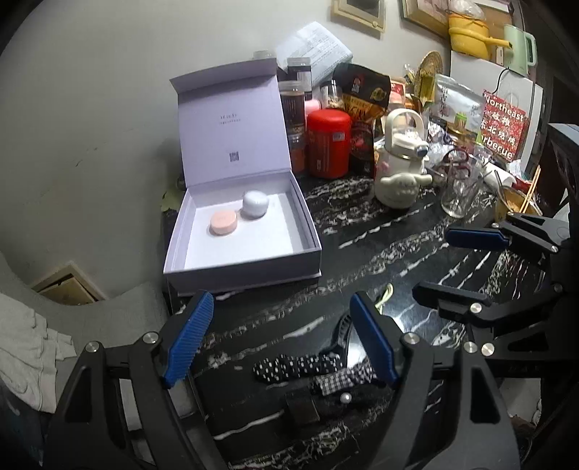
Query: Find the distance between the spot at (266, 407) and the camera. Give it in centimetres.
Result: 19.2
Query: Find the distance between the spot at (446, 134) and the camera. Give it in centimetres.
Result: 40.8
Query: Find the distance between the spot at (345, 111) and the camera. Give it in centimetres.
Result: 48.0
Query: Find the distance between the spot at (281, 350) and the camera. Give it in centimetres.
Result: 24.6
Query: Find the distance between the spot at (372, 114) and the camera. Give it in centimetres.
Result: 41.7
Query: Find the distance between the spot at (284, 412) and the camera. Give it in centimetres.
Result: 18.7
